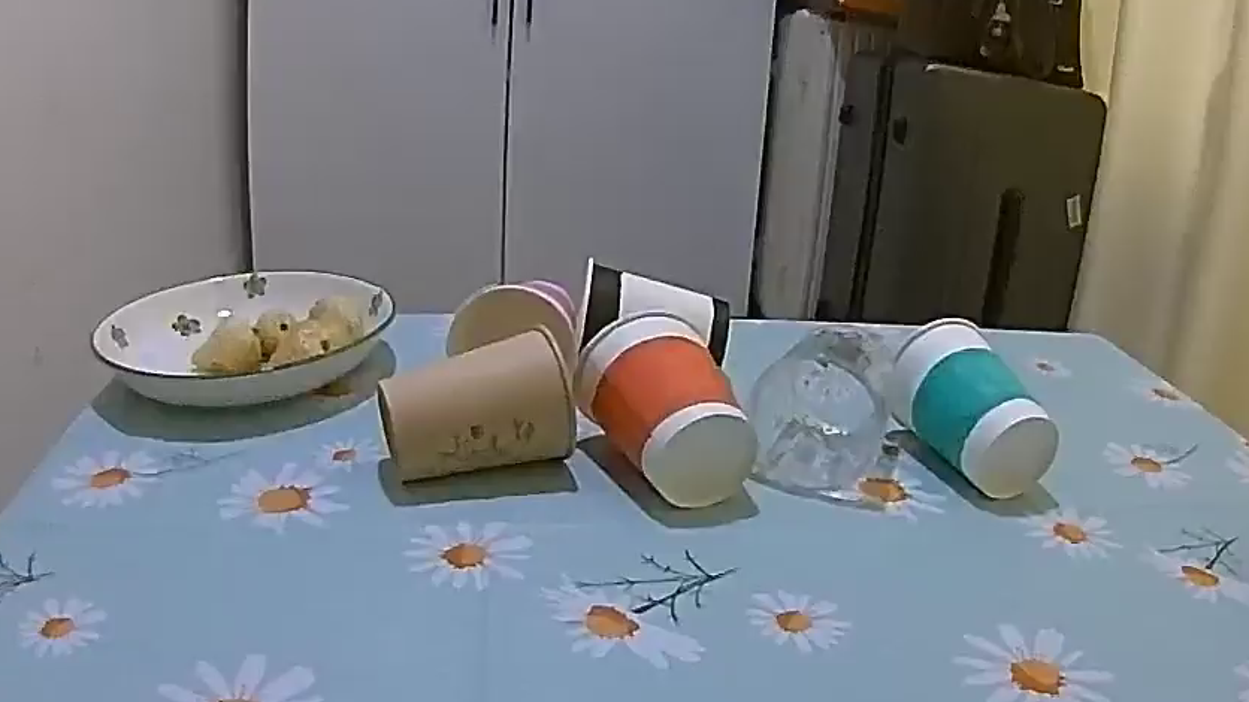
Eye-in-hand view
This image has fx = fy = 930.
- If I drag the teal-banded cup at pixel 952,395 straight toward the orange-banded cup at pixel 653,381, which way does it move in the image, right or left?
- left
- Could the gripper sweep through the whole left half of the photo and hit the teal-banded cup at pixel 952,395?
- no
